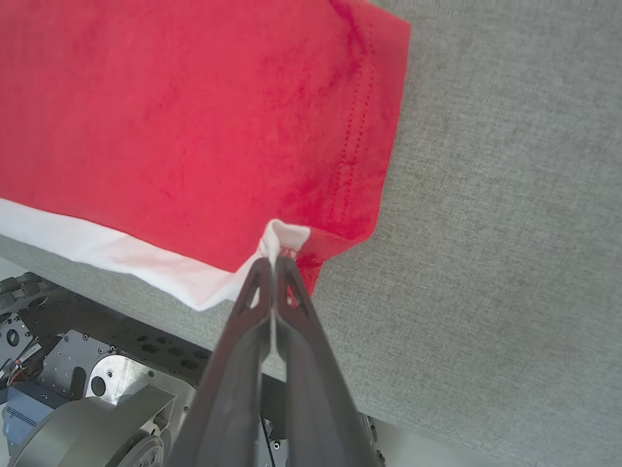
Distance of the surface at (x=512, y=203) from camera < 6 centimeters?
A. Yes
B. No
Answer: B
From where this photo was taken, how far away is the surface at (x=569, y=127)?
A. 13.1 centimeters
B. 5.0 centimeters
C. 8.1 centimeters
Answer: A
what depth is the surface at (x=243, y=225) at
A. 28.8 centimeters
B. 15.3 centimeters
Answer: B
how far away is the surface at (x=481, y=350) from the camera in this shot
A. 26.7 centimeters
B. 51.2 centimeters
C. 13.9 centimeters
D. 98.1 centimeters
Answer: C
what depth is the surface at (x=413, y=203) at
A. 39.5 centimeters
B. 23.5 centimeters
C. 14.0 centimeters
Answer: C
